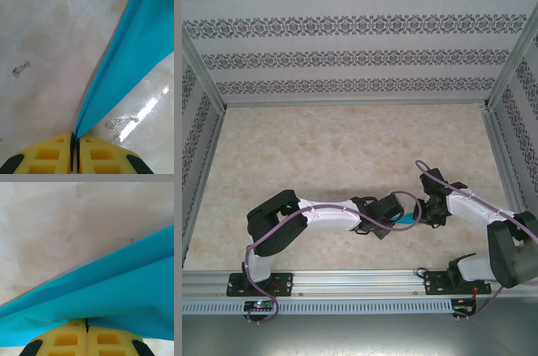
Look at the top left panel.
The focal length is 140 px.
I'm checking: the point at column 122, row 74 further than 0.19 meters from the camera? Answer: no
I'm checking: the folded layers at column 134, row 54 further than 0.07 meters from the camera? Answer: yes
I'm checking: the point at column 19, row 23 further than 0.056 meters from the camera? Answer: yes
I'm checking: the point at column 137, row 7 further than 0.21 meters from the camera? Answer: no
